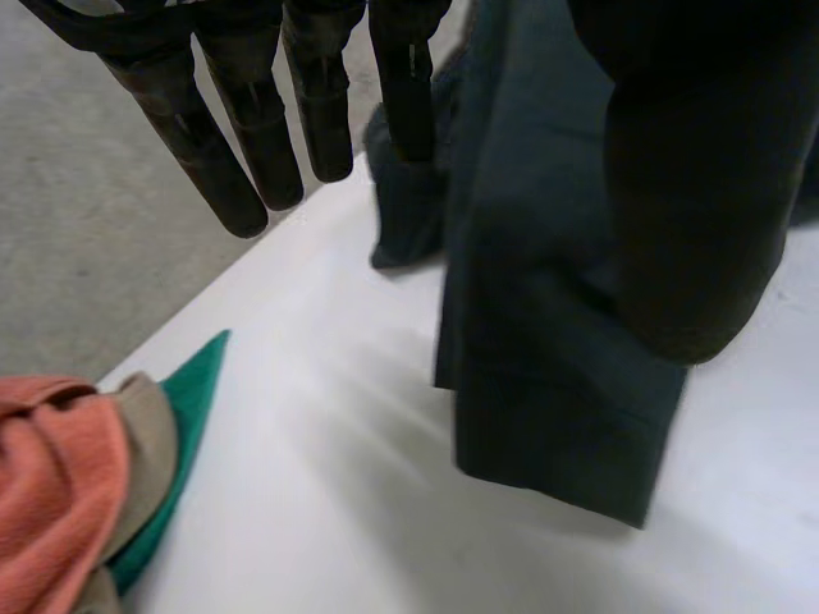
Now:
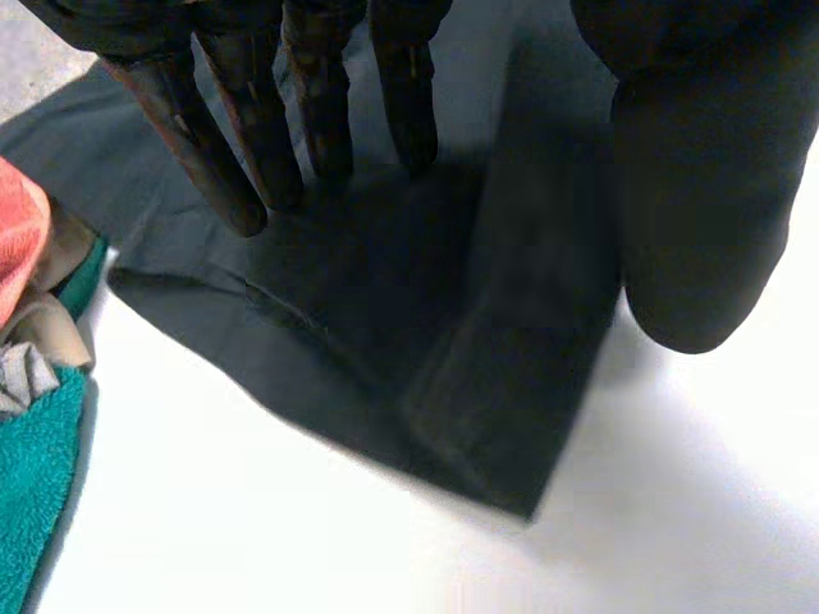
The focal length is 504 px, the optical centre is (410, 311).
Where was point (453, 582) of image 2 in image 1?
out of view
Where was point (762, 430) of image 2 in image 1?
out of view
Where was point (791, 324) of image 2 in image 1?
out of view
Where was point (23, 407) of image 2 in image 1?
out of view
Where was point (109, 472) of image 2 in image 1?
out of view
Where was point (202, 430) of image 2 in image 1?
out of view
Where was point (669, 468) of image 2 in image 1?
out of view
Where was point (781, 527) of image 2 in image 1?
out of view
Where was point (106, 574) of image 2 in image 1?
out of view
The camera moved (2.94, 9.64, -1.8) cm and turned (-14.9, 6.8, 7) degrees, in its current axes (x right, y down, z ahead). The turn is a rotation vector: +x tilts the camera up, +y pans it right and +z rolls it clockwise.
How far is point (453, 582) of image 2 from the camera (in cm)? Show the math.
Same point in image 1: out of view, so can't triangulate
Depth by eye: about 16.1 cm
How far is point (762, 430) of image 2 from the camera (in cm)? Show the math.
Same point in image 1: out of view, so can't triangulate
Depth by eye: about 15.3 cm
